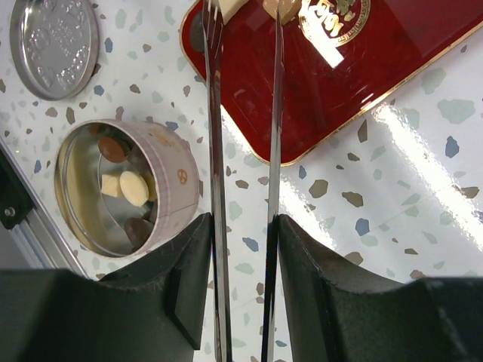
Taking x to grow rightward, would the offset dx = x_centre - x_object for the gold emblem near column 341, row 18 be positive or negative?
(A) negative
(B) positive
(A)
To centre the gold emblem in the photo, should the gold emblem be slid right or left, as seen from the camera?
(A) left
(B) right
(A)
